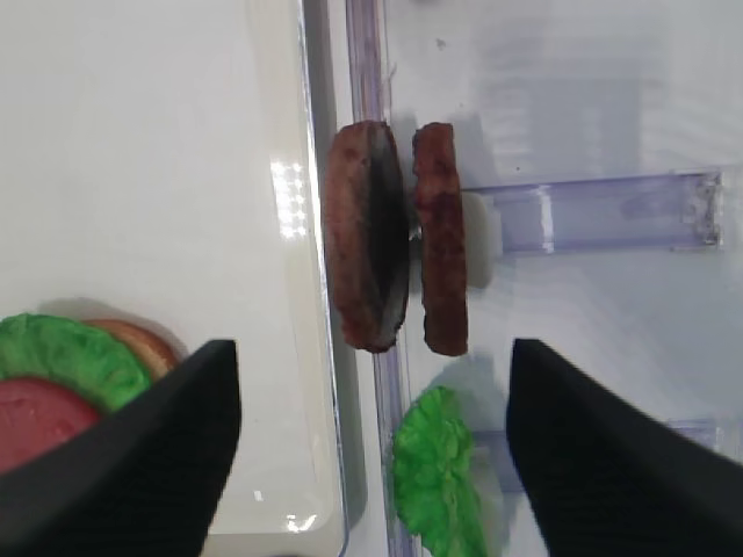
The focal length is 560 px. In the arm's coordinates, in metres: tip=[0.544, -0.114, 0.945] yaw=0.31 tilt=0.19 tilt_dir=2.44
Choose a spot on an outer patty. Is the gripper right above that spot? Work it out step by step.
Outer patty: pixel (365, 196)
Going straight down, the gripper lands at: (397, 273)
Gap right in the image ≈ -0.011 m
Gap up in the image ≈ 0.030 m
Image right, in the arm's axes = (cos(yaw), sin(yaw)) = (cos(0.31), sin(0.31)) = (0.952, 0.305)
Image up, in the arm's axes = (-sin(yaw), cos(yaw)) = (-0.305, 0.952)
Move = gap right × image right + gap up × image up = -0.011 × (0.952, 0.305) + 0.030 × (-0.305, 0.952) = (-0.020, 0.025) m
Goal = tip + move = (0.544, -0.114) + (-0.020, 0.025) = (0.524, -0.089) m
Length of the move = √((-0.020)² + 0.025²) = 0.032 m
Lined up (within 0.02 m)? 0.032 ≥ 0.02, so no
